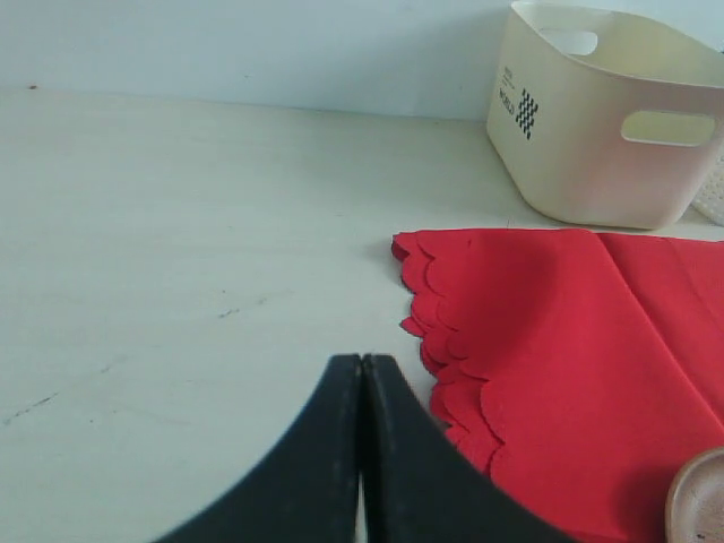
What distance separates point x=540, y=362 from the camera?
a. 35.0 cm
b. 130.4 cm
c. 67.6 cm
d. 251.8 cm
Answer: a
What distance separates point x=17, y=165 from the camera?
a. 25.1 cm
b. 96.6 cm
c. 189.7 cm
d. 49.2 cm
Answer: d
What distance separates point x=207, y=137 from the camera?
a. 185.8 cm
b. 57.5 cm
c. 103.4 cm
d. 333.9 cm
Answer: b
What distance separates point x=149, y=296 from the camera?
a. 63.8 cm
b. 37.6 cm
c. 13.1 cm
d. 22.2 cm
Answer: b
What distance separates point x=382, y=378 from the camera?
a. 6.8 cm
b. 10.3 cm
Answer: b
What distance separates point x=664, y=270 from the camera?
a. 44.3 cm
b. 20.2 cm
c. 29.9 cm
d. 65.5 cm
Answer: a
